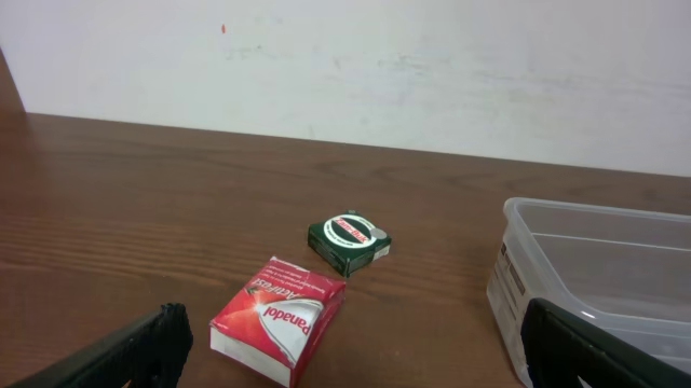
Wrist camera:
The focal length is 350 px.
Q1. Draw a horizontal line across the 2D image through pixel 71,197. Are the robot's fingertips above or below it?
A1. below

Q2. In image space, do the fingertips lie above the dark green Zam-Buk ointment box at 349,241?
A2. no

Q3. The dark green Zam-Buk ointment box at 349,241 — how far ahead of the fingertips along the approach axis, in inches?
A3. 8.7 inches

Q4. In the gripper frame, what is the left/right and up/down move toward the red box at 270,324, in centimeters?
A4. 5.4 centimeters left; 11.8 centimeters down

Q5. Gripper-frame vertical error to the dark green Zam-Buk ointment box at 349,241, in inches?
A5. 4.8 inches down

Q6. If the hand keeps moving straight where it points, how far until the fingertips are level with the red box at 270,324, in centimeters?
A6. 11.0 centimeters

